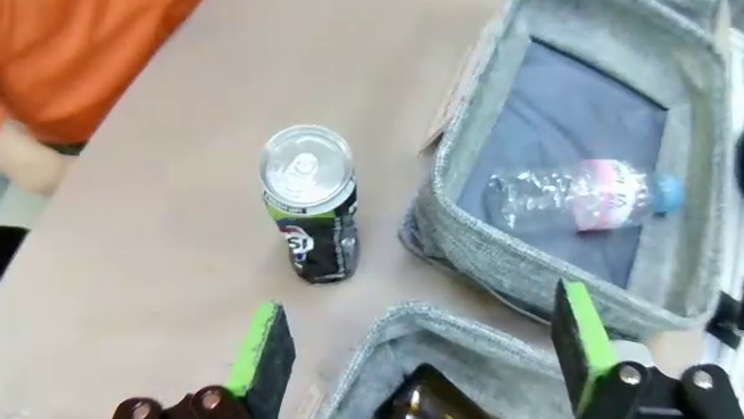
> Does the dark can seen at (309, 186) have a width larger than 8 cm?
no
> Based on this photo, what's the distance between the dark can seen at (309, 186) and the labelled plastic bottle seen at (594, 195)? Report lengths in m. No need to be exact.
0.22 m
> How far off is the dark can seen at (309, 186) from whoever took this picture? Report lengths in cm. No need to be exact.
26 cm
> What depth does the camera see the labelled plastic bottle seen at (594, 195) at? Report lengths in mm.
322 mm
